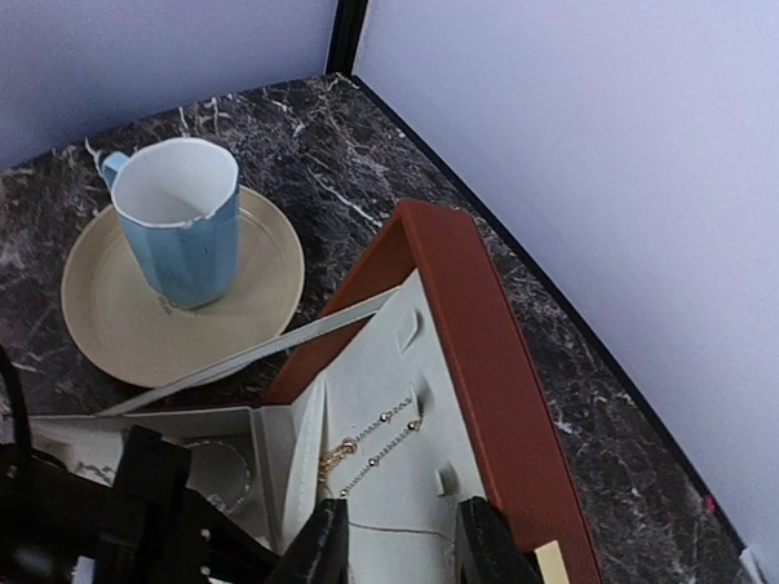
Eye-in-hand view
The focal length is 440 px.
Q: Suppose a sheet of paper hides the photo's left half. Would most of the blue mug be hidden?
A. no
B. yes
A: B
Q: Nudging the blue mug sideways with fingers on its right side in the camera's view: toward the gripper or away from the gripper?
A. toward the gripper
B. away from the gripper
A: B
